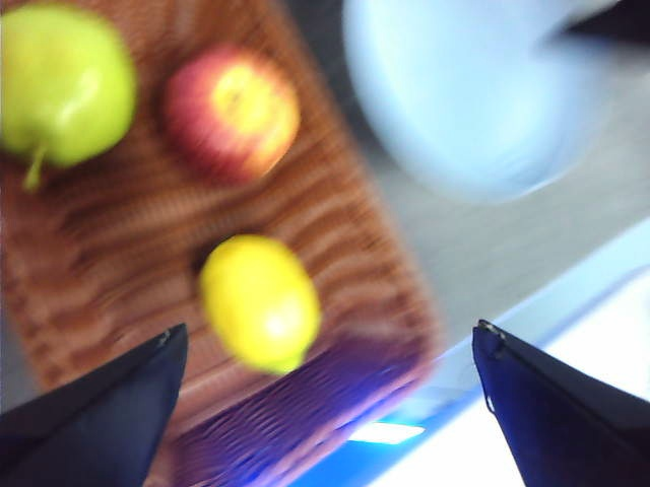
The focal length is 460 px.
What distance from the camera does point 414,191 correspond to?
0.38 metres

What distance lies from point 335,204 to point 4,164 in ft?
0.58

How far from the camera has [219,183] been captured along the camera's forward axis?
265 mm

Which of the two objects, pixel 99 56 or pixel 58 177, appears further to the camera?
pixel 58 177

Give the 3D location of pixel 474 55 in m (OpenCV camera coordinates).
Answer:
(0.103, -0.137, 0.335)

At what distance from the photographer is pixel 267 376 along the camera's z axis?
29.0 centimetres

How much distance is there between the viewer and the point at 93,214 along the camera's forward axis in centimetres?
26.6

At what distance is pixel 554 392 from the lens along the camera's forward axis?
0.09 metres

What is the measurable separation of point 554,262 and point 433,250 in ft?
0.44

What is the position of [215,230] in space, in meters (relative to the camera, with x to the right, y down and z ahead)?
(-0.075, -0.009, 0.295)

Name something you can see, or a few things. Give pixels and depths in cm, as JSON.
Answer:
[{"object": "basket", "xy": [335, 255], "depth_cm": 30.7}, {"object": "lemon", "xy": [259, 302], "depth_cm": 23.1}]

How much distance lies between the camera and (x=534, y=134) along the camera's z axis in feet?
1.16

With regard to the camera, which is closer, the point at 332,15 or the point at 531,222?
the point at 332,15

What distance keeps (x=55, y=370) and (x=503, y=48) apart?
34.4 cm

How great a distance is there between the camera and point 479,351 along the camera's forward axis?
0.12 meters

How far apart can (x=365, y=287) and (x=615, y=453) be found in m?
0.23

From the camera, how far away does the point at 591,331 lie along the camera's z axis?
1.378 feet

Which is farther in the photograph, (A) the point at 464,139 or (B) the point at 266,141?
(A) the point at 464,139
